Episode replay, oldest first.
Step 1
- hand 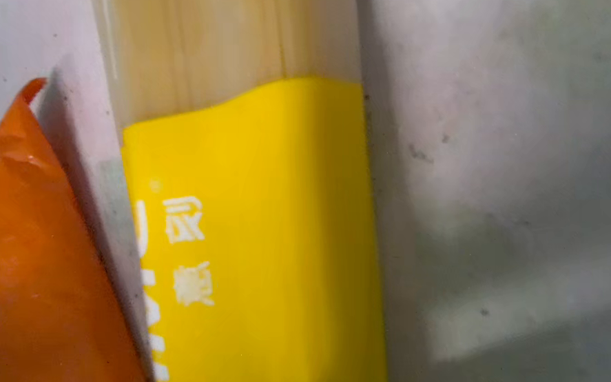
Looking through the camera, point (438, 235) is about 9.3 centimeters away.
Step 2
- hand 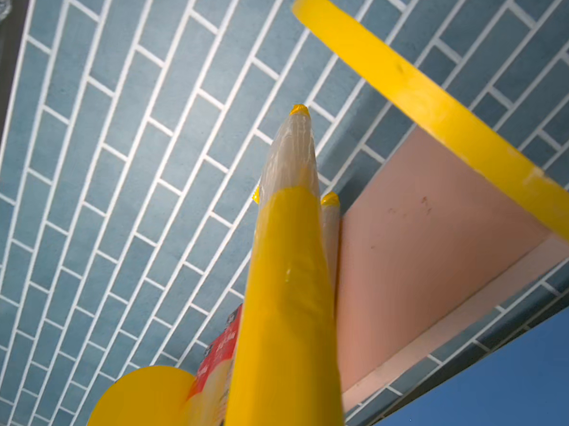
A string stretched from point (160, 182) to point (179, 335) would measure 25.9 centimeters.
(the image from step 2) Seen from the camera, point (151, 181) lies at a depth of 44.9 centimeters.
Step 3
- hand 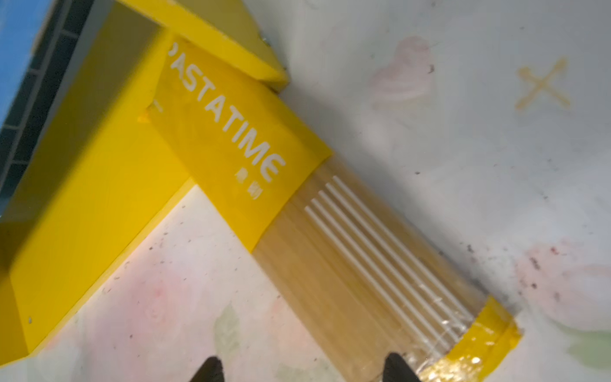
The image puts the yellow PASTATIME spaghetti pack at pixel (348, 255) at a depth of 15.3 centimeters.
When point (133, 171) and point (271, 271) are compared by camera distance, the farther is point (133, 171).
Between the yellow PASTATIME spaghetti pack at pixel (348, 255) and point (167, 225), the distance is 19.6 centimeters.
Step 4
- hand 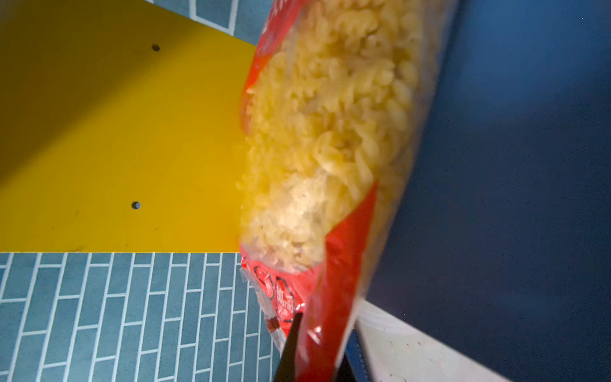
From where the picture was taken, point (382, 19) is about 6.9 centimeters away.
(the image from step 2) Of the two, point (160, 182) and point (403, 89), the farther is point (160, 182).
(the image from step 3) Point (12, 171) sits 45.3 centimeters from the camera.
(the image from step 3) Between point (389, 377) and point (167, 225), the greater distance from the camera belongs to point (167, 225).
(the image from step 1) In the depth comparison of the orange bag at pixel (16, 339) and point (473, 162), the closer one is point (473, 162).
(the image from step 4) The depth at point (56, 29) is 15.8 centimeters.
